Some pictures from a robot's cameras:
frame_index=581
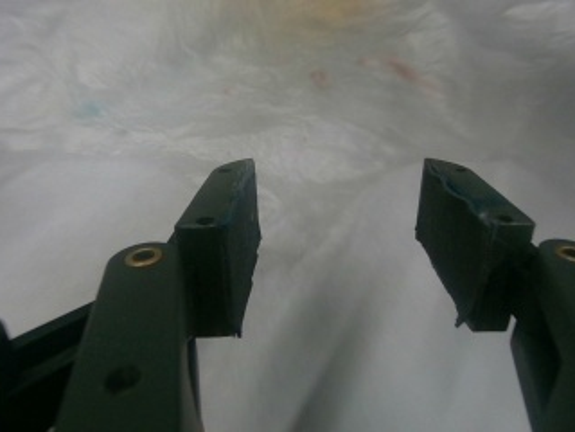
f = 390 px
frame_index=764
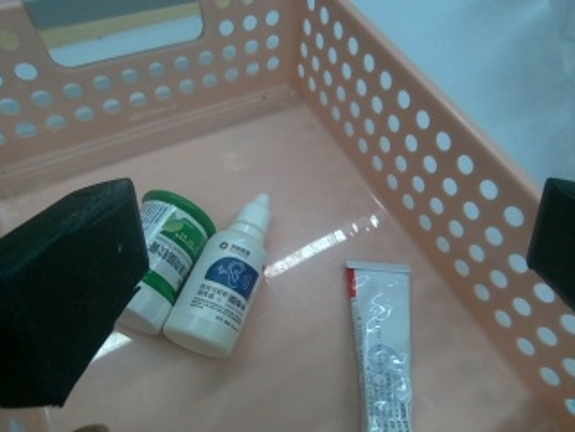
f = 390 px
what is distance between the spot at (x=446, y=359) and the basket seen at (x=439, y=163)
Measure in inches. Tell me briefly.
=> Estimated: 3.8 in.
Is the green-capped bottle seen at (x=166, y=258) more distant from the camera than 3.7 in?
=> Yes
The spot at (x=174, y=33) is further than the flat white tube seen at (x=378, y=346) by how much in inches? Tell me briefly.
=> About 5.5 in further away.
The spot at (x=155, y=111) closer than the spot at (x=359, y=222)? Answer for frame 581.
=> No
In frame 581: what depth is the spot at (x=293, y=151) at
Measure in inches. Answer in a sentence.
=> The camera is 6.4 in from the spot at (x=293, y=151).
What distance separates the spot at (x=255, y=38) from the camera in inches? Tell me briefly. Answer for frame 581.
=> Roughly 8.0 in from the viewpoint.
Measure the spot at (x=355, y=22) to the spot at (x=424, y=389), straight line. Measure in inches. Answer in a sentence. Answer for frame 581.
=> The distance is about 7.6 in.
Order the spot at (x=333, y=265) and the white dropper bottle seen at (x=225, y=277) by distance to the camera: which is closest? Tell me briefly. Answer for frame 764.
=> The white dropper bottle seen at (x=225, y=277), I think.
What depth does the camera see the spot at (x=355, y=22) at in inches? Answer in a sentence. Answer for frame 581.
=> I'd say 8.6 in.
